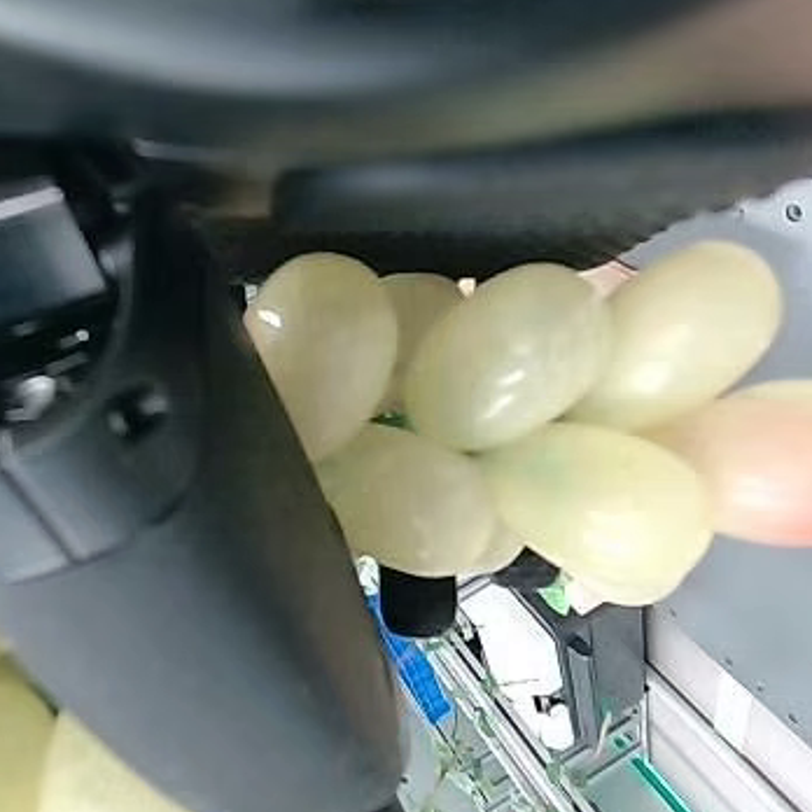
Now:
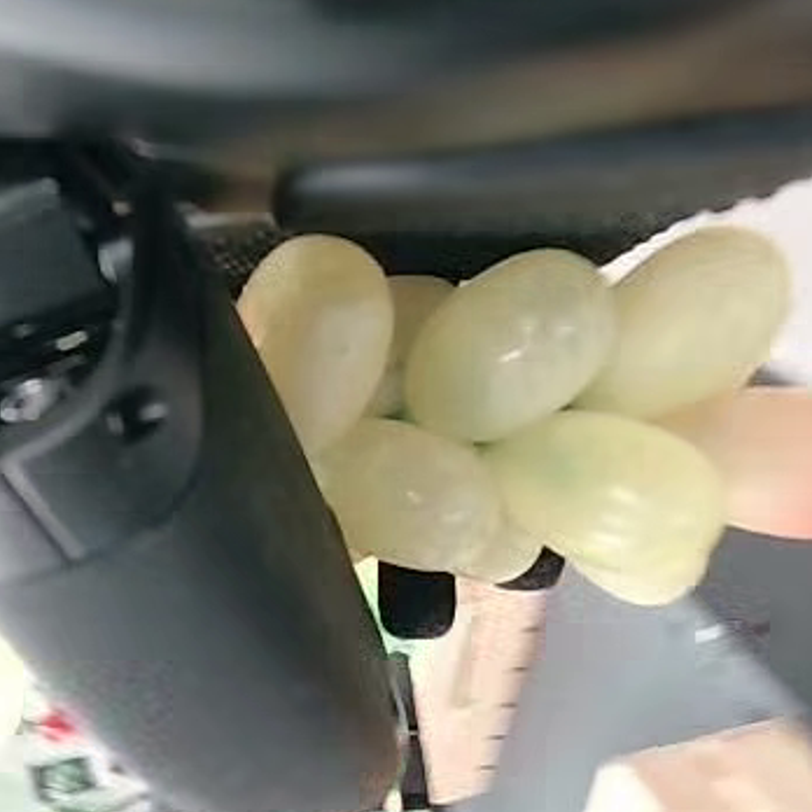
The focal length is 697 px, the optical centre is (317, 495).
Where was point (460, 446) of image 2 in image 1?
moved
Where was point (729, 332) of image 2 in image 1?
moved
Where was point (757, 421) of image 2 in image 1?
moved
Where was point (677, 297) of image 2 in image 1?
moved
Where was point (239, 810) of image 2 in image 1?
on the gripper
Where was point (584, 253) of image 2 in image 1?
on the gripper
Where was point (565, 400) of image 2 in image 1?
moved
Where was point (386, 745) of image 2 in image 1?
on the gripper
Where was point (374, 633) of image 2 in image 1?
on the gripper
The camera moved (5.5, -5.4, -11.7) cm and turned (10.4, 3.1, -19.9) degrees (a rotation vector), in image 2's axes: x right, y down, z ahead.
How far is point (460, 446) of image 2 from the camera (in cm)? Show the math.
In image 1: it moved, so can't triangulate
Depth by eye ≈ 9.9 cm
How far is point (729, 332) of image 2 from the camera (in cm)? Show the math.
In image 1: it moved, so can't triangulate
Depth by eye ≈ 8.9 cm
